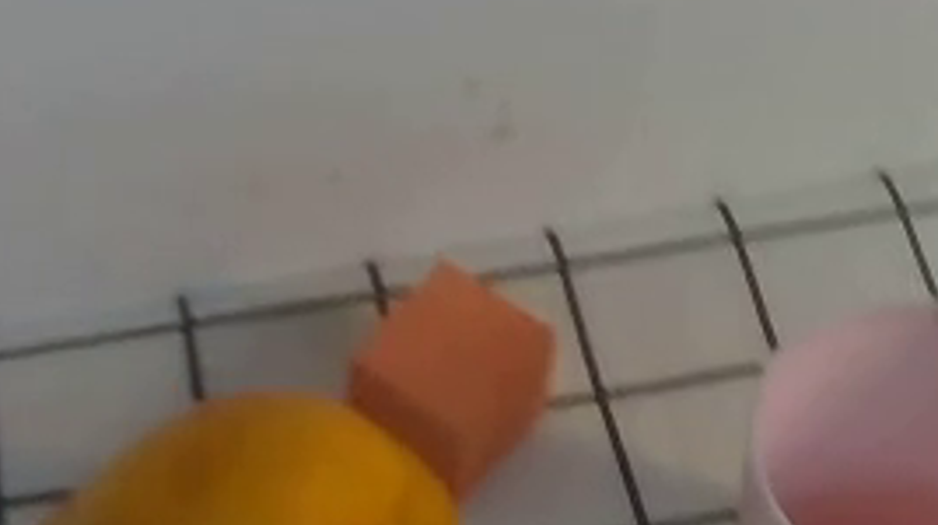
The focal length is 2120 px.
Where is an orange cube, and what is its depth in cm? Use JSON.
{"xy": [456, 372], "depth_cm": 50.3}
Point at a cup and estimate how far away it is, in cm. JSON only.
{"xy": [929, 495], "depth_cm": 51.0}
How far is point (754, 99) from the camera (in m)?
0.548
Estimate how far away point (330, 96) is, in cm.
49.8
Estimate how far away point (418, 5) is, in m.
0.484
